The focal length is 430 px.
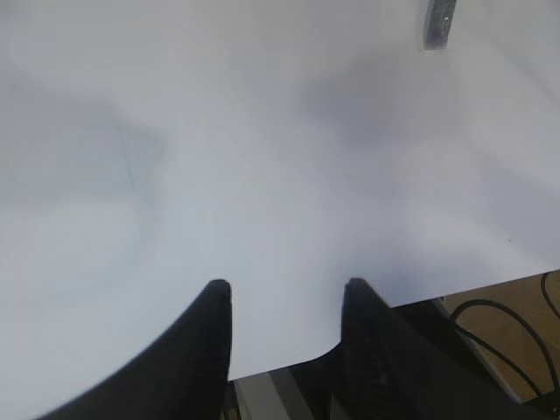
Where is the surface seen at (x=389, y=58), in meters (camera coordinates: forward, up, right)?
(0.291, 0.093, 0.074)

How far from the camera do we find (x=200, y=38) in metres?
0.264

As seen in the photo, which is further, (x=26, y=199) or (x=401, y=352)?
(x=26, y=199)

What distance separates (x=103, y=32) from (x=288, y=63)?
111 millimetres

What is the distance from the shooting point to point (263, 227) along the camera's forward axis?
0.280m

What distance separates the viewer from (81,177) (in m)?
0.255

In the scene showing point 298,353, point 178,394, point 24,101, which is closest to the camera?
point 178,394

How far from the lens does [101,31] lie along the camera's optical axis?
25.2 cm

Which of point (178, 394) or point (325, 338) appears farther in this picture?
point (325, 338)

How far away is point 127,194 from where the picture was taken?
261 millimetres

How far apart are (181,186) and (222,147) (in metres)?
0.036

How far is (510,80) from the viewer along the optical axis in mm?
311

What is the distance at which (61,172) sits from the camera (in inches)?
9.95

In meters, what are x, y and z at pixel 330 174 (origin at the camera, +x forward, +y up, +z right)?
(0.287, 0.014, 0.034)

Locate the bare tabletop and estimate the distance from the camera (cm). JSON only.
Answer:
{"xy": [220, 158], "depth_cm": 27.1}

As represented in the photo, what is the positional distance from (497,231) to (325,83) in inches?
6.58

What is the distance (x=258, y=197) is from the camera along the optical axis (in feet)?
0.913

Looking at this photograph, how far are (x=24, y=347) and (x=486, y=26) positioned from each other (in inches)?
14.31
